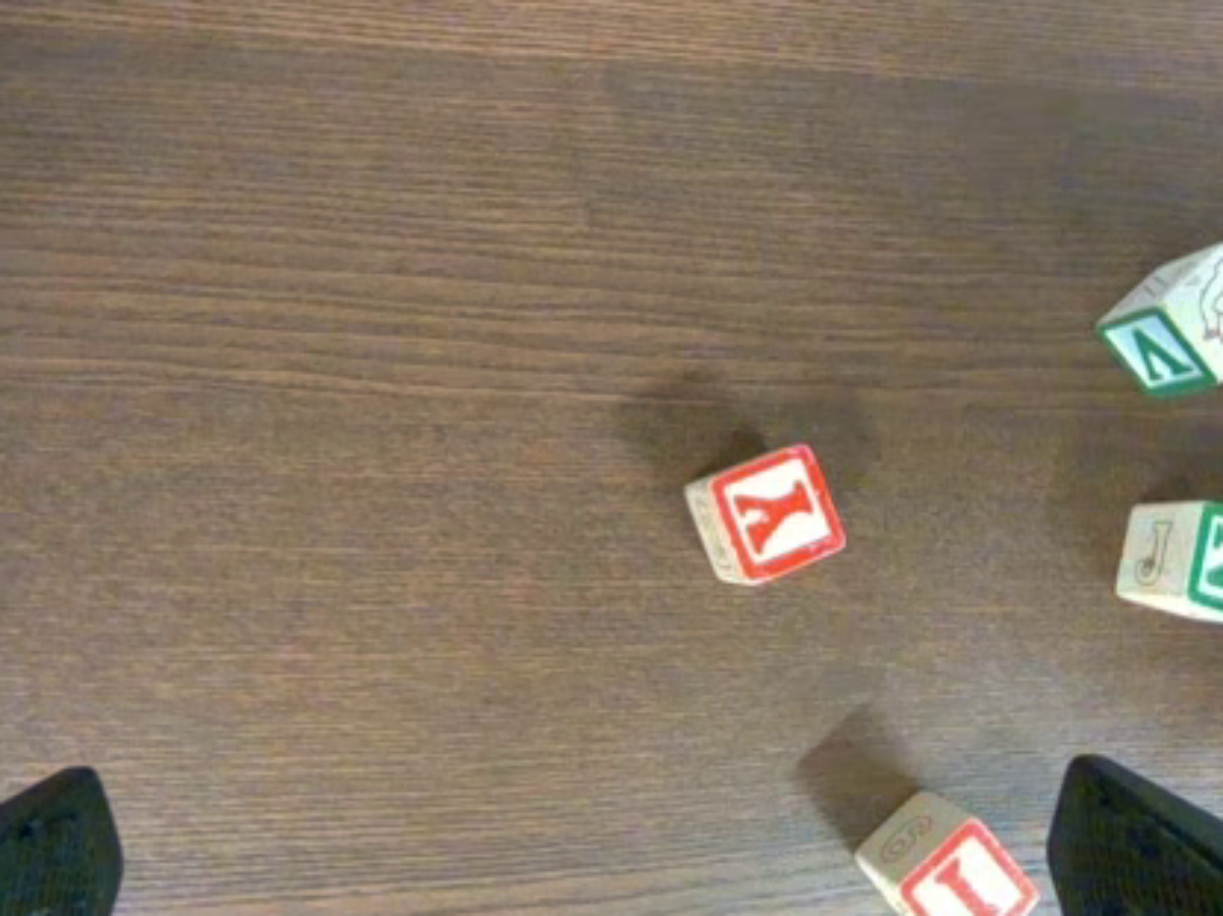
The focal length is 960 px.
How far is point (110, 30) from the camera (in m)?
0.275
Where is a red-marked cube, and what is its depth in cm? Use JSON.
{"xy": [761, 508], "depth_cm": 25.1}
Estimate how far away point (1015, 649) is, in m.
0.291
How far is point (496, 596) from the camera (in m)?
0.275
